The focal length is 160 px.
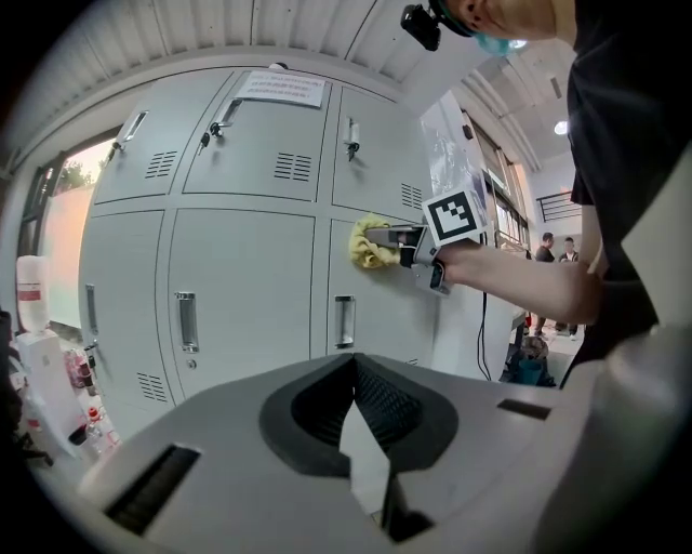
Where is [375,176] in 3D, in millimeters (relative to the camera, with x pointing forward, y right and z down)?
(346, 64, -233)

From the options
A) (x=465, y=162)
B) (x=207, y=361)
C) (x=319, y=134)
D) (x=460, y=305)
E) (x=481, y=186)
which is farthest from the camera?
(x=481, y=186)

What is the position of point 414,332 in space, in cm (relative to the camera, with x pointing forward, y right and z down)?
(37.8, 16.5, 14.1)

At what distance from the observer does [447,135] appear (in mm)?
593

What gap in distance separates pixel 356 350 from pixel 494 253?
0.298 meters

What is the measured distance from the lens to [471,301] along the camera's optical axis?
380 mm

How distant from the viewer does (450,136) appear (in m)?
0.603

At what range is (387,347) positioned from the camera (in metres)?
0.348

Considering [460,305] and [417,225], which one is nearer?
[417,225]

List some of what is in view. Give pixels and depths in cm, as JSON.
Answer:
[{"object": "cloth", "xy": [368, 246], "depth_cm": 30.5}]

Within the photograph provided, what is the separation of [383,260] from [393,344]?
0.652 ft

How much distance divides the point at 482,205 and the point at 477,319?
1.556m

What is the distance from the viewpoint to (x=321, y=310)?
296 millimetres

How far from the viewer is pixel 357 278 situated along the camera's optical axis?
32.3 cm

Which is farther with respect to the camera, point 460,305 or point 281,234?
point 460,305

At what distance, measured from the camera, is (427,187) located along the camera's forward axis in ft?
1.339

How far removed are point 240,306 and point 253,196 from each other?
0.197 meters

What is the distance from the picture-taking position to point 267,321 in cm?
26.1
